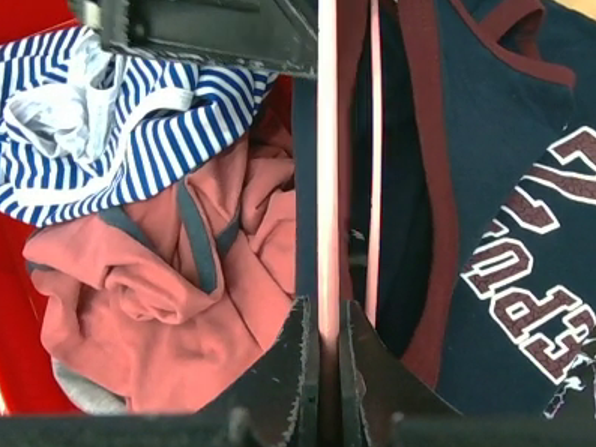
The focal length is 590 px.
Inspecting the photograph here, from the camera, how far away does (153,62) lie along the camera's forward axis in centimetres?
39.4

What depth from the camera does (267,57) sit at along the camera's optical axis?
0.785 feet

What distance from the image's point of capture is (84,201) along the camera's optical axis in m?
0.417

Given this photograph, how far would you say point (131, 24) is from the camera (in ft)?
0.748

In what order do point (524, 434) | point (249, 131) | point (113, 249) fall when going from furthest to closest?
1. point (249, 131)
2. point (113, 249)
3. point (524, 434)

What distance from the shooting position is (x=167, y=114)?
0.398 metres

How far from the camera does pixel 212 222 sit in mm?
378

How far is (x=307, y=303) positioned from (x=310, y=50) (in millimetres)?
136

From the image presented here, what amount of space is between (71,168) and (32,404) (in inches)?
6.53

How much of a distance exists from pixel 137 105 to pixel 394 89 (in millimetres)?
175

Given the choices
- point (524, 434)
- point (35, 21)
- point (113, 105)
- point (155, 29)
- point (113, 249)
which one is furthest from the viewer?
point (35, 21)

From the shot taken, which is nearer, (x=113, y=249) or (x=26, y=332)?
(x=113, y=249)

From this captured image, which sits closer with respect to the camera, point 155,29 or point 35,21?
point 155,29

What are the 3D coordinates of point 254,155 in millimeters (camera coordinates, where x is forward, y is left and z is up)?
(430, 31, 49)

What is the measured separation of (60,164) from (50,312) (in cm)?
10.7

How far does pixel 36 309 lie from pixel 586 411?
1.420 ft

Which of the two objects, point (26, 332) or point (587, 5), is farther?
point (587, 5)

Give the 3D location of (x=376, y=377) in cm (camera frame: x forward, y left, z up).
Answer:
(9.0, -1.2, -2.4)

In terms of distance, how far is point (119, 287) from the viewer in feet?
1.229

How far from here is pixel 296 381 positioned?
90 millimetres

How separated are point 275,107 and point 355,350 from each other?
380 mm

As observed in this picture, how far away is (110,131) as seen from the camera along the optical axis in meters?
0.421

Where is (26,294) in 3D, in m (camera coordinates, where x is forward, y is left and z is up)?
(0.461, 0.207, -0.055)
